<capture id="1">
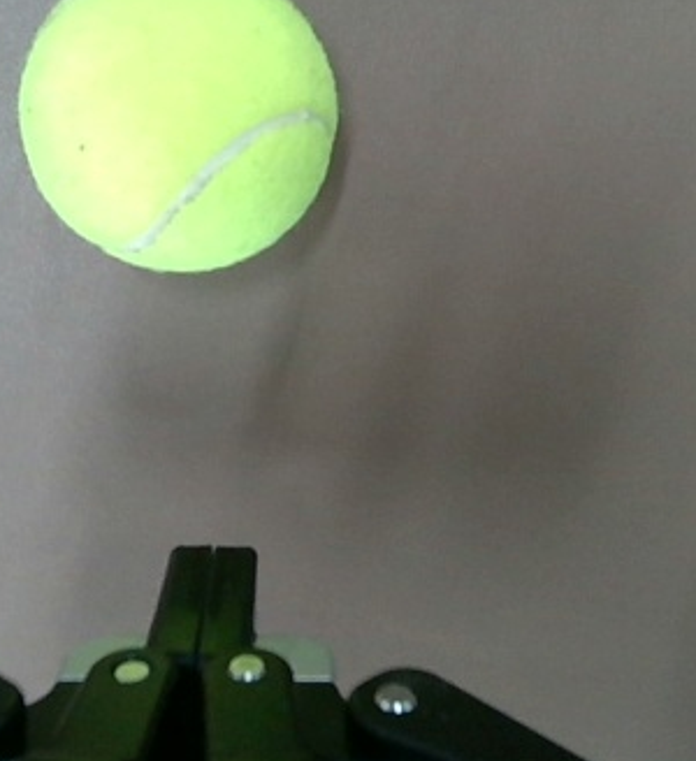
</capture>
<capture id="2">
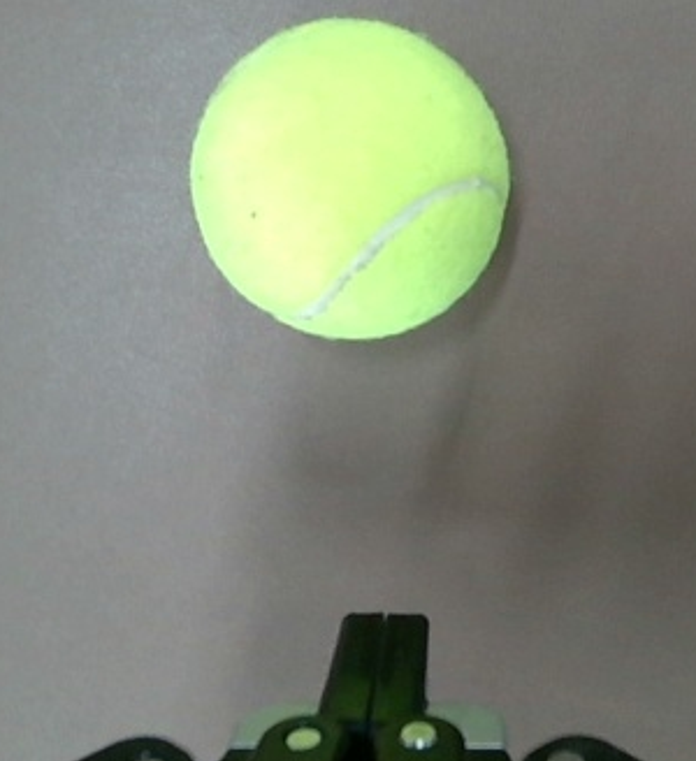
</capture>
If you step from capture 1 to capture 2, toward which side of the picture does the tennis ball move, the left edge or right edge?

right edge

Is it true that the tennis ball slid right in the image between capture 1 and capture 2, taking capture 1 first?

yes

